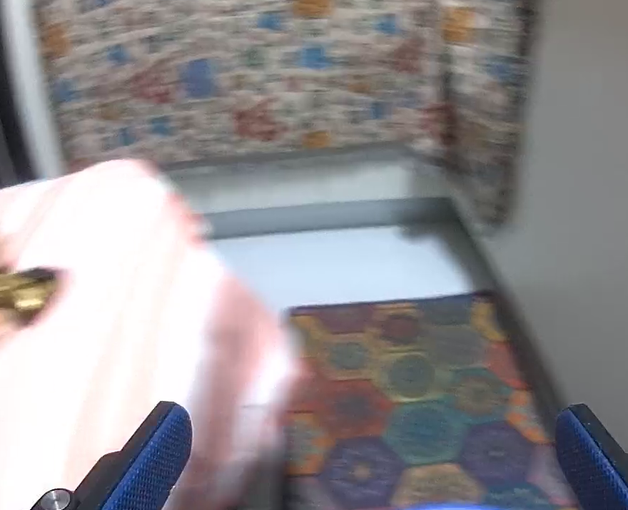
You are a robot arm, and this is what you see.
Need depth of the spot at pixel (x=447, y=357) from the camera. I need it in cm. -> Around 82.5 cm.
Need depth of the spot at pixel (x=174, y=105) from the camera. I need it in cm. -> Around 98.4 cm.
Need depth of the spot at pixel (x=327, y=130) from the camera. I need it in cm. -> Around 104.0 cm.
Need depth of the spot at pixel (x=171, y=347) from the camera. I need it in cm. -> Around 25.4 cm.
